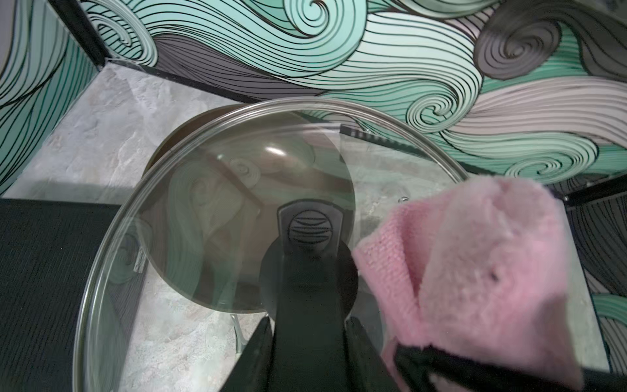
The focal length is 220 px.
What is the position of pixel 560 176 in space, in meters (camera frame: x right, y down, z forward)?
(0.638, -0.054, 0.556)

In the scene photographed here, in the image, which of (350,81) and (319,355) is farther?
(350,81)

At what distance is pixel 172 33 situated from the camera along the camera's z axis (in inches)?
16.76

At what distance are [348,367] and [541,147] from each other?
688mm

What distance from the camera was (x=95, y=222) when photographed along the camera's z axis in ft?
0.99

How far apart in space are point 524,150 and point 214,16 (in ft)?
2.33

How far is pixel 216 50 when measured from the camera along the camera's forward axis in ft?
1.45

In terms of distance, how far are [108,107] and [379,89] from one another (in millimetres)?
545

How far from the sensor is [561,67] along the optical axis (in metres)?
0.36

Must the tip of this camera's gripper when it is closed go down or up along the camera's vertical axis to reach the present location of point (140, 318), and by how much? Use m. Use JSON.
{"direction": "down", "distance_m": 0.108}

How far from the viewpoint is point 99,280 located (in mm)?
145

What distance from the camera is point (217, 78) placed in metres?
0.49

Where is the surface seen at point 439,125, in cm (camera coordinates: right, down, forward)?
(29.7, -15.8, 50.2)

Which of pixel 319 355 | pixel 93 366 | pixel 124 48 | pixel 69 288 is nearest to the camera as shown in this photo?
pixel 319 355

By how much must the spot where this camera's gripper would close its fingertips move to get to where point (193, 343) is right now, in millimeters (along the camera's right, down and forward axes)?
(-166, 142, 217)

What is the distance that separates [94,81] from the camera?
1.466 feet

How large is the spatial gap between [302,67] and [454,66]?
28.1cm

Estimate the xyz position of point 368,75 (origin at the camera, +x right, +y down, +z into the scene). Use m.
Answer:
(0.117, -0.231, 0.435)

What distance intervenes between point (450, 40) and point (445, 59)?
3.1 cm

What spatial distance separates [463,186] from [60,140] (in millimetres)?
598

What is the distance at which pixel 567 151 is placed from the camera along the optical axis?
49.3 centimetres

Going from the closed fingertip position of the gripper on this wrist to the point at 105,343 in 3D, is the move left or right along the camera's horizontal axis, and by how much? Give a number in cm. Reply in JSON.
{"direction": "left", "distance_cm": 14.0}

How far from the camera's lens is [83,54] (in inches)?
18.15

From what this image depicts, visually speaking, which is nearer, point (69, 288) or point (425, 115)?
point (69, 288)

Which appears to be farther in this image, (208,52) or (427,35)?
(208,52)

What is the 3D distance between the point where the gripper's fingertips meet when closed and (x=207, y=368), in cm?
30.5

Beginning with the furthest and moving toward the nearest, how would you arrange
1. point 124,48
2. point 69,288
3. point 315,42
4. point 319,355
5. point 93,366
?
point 124,48 → point 315,42 → point 69,288 → point 93,366 → point 319,355
